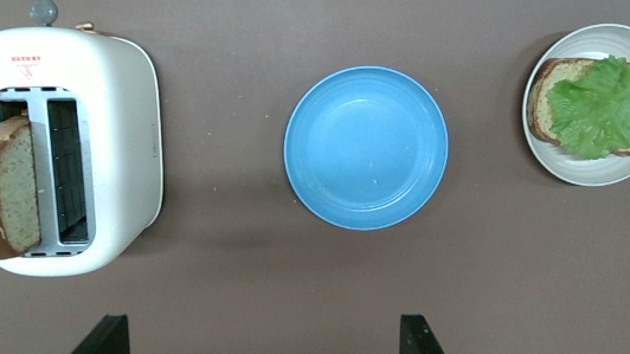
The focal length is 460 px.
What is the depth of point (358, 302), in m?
0.603
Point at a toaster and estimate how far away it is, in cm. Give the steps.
Position in the image: (84, 83)
Edges: (55, 28), (73, 274)
Span in pixels = sqrt((73 - 55)^2 + (274 - 28)^2) = 247 px
Actual span ≈ 21.6 cm
Depth = focal length * actual span / span in pixels = 460 * 21.6 / 247 = 40.2 cm
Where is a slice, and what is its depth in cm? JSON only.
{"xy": [0, 174], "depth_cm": 34.5}
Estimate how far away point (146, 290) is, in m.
0.586
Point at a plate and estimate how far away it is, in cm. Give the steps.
Position in the image: (366, 145)
Edges: (284, 148), (448, 148)
Span in pixels = 448 - 284 = 164 px
Actual span ≈ 19.8 cm
Depth = focal length * actual span / span in pixels = 460 * 19.8 / 164 = 55.5 cm
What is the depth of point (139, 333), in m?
0.594
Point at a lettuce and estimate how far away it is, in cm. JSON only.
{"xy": [603, 110], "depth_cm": 54.2}
